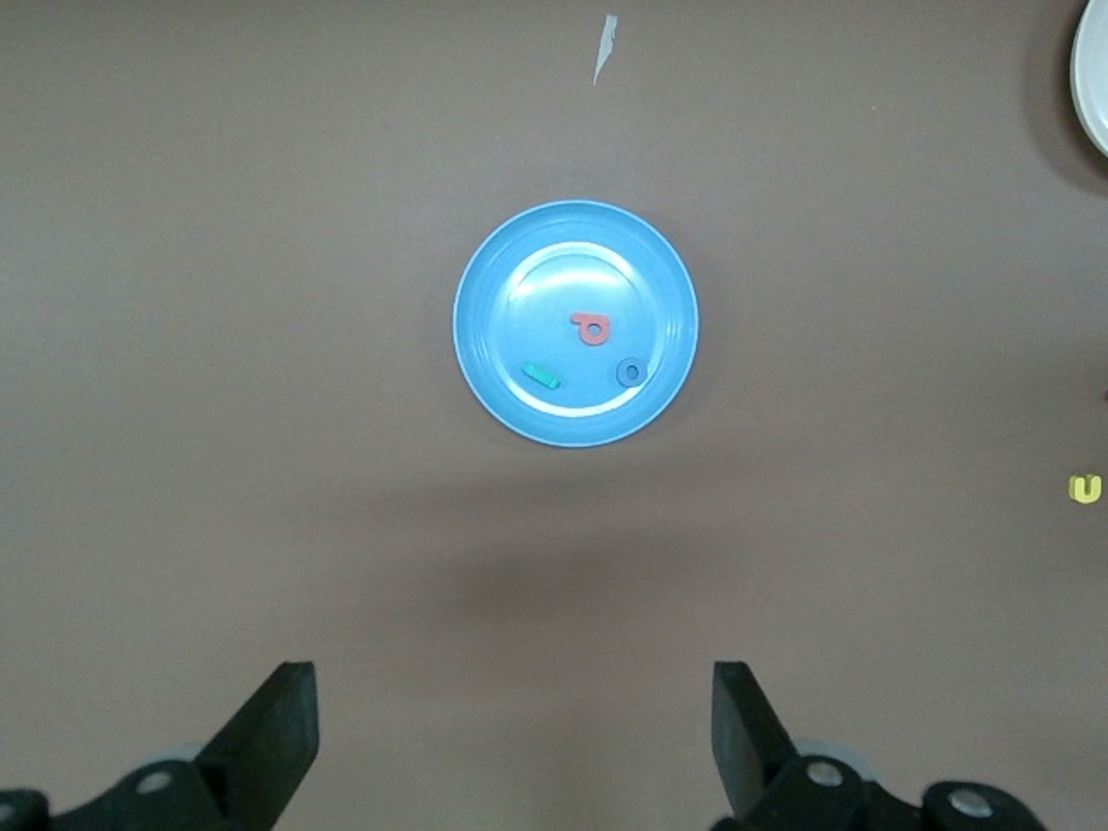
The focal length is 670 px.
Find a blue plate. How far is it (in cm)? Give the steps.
Pixel: (501, 277)
Opposite edges: (456, 354), (694, 294)
Size in the image = √((694 - 456)² + (354 - 294)²) = 245 px
Actual size ≈ 19.8 cm
Distance = focal length × actual size / size in the image = 670 × 19.8 / 245 = 54.1 cm
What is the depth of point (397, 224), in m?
0.547
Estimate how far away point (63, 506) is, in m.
0.572
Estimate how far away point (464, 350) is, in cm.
54.5
